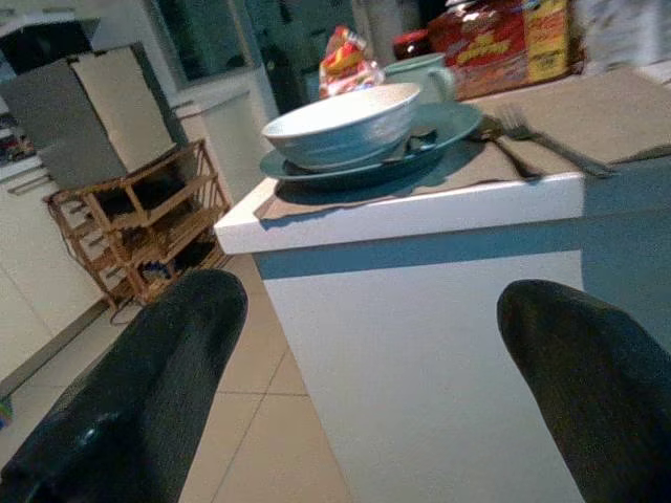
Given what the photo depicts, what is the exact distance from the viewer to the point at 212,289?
86 mm

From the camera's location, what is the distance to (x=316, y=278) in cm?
44.3

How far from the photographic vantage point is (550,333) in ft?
0.27

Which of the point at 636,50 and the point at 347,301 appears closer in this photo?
the point at 347,301

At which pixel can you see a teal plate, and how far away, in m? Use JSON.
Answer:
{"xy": [453, 122], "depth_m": 0.454}

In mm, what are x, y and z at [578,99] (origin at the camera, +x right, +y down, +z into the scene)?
(271, -176, 483)

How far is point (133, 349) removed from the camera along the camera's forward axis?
0.07 metres

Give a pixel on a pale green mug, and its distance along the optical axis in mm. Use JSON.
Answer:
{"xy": [424, 74], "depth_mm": 524}

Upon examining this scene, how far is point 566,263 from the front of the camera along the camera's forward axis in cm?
36.7

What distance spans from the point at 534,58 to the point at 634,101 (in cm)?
20.6

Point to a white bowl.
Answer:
[342,124]

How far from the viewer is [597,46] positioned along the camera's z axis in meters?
0.55

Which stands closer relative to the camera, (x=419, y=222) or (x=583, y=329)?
(x=583, y=329)

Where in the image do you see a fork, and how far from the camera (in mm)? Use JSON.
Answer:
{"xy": [545, 141], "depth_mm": 388}

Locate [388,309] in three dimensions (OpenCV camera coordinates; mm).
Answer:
(49, 59, 443)

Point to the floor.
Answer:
(261, 419)

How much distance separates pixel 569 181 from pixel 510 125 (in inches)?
5.64

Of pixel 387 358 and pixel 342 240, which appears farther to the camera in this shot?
pixel 387 358

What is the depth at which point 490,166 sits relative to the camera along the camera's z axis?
37.0 cm

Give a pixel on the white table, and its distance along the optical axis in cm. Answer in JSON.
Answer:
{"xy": [419, 209], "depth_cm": 35.9}

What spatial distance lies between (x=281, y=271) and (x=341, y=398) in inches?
7.92

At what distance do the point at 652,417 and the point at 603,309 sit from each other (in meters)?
0.02

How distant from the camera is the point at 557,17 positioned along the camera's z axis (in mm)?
565
